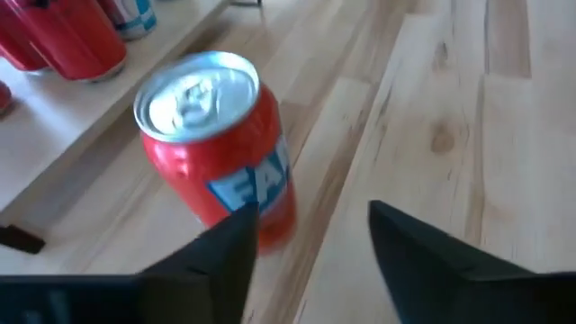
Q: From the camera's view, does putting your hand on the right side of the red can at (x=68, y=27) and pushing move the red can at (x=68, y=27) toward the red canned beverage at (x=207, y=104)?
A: no
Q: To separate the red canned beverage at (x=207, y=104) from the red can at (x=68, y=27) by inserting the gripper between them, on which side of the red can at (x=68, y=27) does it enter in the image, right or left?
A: right
